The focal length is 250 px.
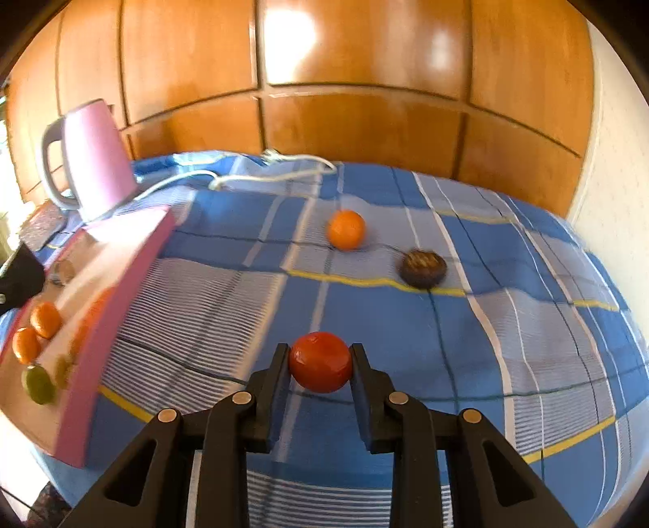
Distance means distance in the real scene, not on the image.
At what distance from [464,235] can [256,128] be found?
0.422m

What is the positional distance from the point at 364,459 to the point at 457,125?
1.711 ft

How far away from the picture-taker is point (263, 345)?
0.536ft

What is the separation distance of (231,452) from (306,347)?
59mm

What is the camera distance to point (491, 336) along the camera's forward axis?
0.158 m

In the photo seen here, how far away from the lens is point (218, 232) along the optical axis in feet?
0.880

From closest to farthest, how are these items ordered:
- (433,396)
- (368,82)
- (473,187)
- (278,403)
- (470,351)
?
(278,403) < (433,396) < (470,351) < (368,82) < (473,187)

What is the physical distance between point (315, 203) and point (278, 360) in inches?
9.65

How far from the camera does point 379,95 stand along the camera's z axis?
34.8 centimetres

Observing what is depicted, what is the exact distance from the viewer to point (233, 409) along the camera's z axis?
70 mm

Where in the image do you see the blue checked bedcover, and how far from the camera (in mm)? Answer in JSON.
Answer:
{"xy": [465, 345], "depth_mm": 157}

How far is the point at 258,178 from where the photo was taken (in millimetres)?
317

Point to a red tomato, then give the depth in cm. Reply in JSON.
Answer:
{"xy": [320, 362], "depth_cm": 10.2}

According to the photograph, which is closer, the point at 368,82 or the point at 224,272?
the point at 224,272

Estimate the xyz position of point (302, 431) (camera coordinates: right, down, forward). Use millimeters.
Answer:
(-9, 80, 118)

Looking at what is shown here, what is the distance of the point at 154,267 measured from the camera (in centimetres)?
22.5

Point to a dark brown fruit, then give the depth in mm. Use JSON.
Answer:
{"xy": [423, 269], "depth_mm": 197}

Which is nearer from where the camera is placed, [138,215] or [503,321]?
[503,321]

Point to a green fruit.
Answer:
(38, 384)

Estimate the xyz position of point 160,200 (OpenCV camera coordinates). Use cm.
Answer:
(-24.8, -12.9, 31.7)

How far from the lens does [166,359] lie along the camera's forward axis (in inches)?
5.80
